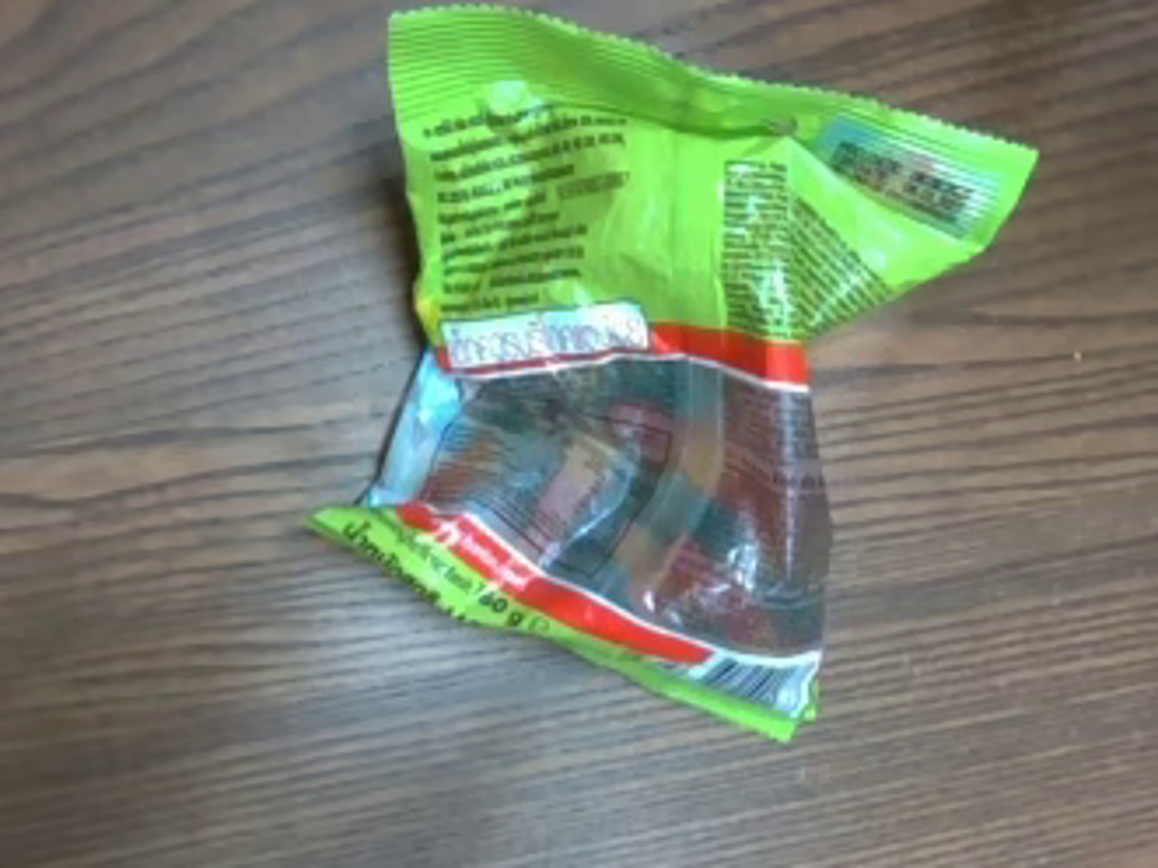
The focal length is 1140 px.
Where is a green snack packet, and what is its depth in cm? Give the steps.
Position in the image: (673, 211)
Endpoints: (509, 628), (718, 75)
Span in the image = √((718 - 509)² + (628 - 75)²) = 591 px
True span ≈ 12.9 cm
Depth = focal length · true span / span in the image = 1140 · 12.9 / 591 = 24.9 cm
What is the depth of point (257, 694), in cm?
28.3
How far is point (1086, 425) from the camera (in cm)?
32.7
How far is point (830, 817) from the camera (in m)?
0.309
